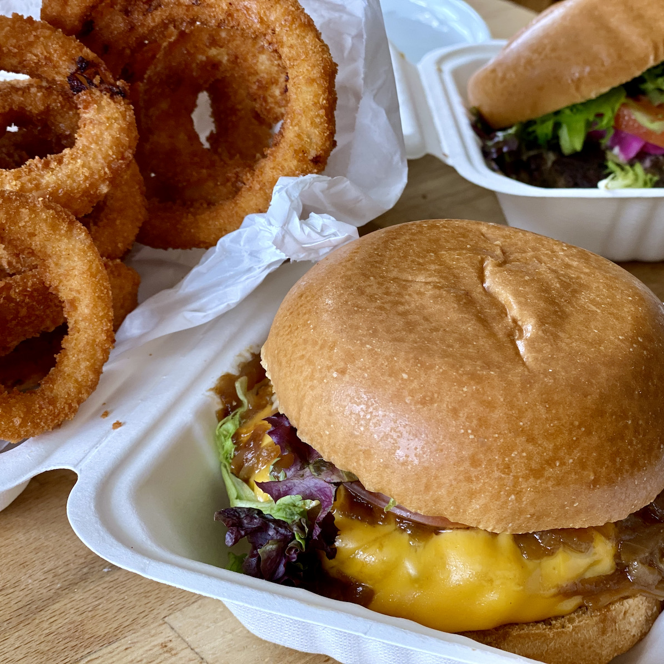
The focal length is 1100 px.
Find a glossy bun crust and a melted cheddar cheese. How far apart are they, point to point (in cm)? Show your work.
Glossy bun crust: pixel (484, 375), depth ≈ 26.4 cm
Melted cheddar cheese: pixel (460, 574), depth ≈ 27.4 cm
Difference across the image ≈ 5.0 cm
Depth difference = 27.4 - 26.4 = 1.0 cm
Total distance = √(difference across the image² + depth difference²) = √(5.0² + 1.0²) = 5.1 cm
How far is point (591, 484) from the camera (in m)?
0.263
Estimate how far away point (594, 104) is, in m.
0.455
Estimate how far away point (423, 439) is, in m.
0.263
